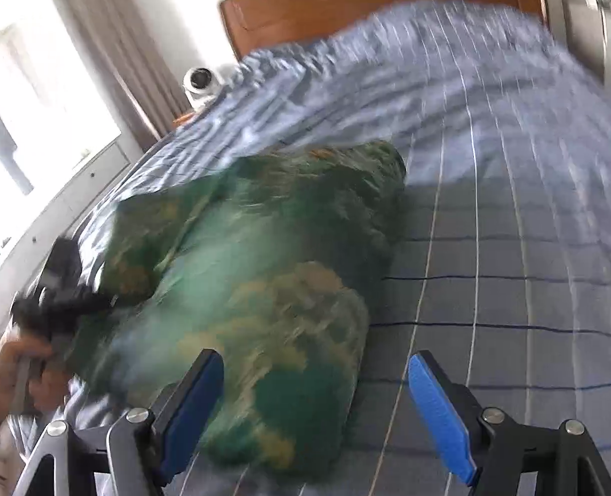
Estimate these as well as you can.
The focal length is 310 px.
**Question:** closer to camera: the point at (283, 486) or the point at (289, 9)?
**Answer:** The point at (283, 486).

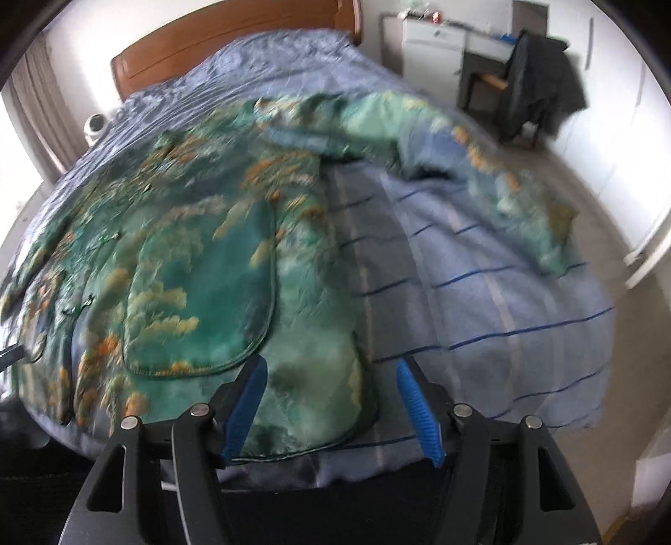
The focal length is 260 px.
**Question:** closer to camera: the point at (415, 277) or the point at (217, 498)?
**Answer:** The point at (217, 498).

